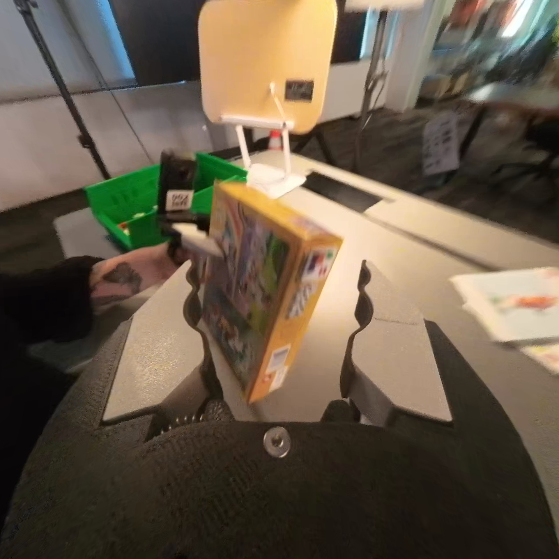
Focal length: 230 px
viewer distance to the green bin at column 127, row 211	0.568 m
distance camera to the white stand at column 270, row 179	0.718 m
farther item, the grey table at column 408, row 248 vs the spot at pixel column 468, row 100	the spot at pixel column 468, row 100
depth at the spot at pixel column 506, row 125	3.569 m
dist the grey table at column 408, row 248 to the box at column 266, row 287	0.404 m
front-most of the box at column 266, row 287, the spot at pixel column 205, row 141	the box at column 266, row 287
